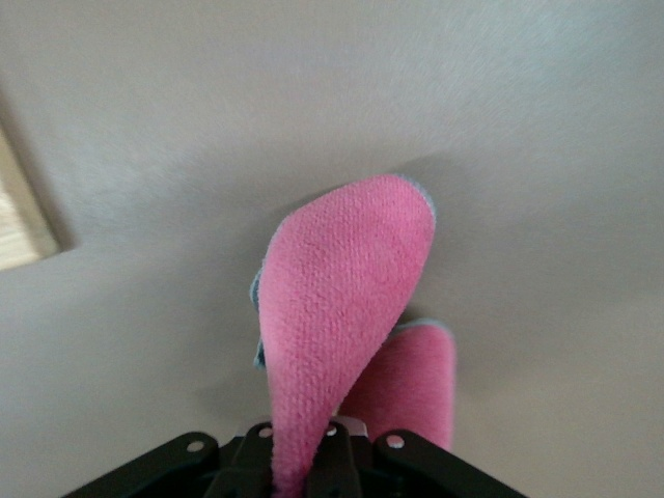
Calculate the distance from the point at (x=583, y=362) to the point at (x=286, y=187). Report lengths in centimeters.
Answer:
About 20.3 cm.
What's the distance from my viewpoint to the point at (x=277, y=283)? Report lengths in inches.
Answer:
About 5.3 in.
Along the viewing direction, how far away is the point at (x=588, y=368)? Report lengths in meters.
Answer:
About 0.239 m.
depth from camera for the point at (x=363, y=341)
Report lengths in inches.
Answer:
About 4.9 in.
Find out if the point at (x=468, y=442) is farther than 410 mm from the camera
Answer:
No.
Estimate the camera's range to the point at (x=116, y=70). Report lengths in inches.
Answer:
About 8.2 in.
